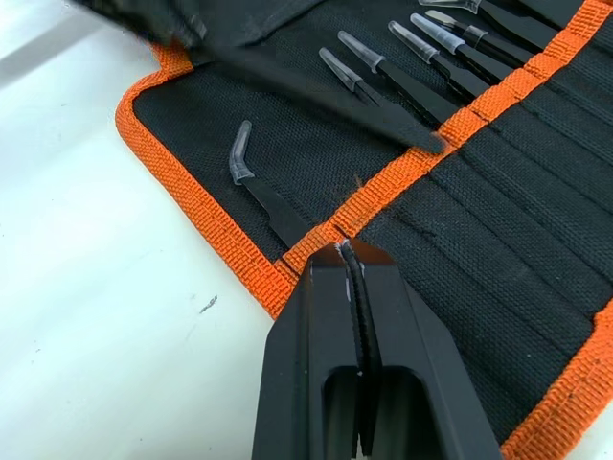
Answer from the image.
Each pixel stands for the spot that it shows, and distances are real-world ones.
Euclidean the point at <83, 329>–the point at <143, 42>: 110mm
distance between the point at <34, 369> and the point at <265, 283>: 69mm
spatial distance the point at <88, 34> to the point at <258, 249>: 122mm
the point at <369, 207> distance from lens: 111mm
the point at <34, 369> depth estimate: 103mm
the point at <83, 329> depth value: 107mm
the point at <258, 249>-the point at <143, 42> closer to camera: The point at <258, 249>
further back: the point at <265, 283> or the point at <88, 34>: The point at <88, 34>
